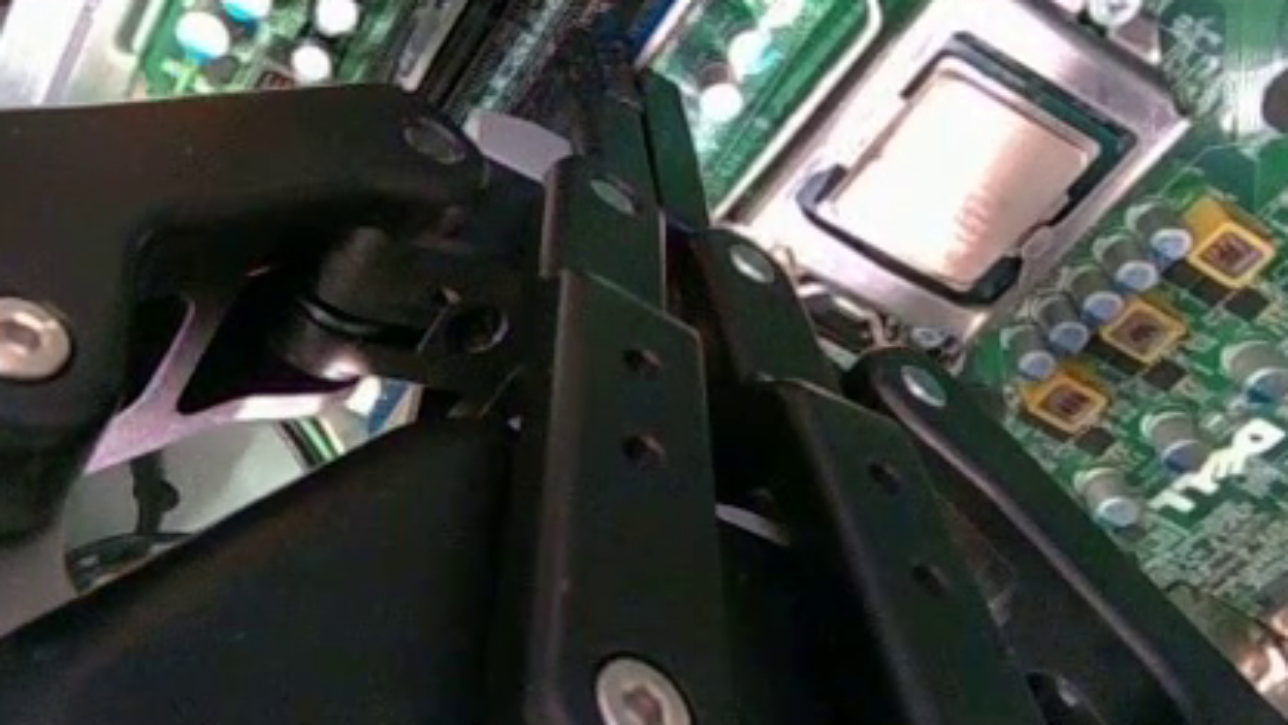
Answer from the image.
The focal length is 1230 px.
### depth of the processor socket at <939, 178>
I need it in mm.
189

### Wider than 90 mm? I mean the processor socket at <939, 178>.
No

